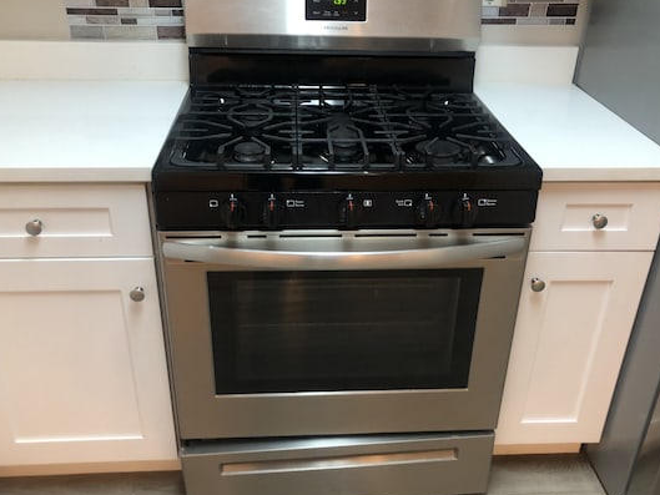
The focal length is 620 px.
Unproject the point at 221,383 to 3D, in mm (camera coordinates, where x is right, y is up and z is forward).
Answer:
(-235, -294, 1361)

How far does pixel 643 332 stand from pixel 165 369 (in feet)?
3.48

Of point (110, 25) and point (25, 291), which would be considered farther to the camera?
point (110, 25)

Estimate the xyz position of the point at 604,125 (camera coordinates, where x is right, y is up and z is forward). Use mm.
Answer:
(621, 277, 1407)

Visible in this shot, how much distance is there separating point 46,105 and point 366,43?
78cm

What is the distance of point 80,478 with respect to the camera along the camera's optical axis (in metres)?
1.64

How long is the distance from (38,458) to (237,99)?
3.23 feet

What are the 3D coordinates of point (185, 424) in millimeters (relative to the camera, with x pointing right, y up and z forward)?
(-323, -396, 1405)

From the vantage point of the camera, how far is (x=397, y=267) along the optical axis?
120cm

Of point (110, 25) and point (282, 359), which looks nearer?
point (282, 359)

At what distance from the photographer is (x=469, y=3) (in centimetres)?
156

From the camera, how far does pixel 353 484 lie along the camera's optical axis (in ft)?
4.98

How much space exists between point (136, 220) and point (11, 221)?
0.78 ft

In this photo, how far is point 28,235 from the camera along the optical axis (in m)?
1.22

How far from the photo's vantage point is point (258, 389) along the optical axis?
1376 millimetres

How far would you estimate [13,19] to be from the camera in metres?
1.59

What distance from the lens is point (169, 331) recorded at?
4.29 ft

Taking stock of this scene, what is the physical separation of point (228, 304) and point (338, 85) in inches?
26.8

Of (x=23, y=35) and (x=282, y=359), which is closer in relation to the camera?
(x=282, y=359)

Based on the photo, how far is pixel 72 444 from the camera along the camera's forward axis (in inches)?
58.5

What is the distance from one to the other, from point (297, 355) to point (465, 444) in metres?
0.48
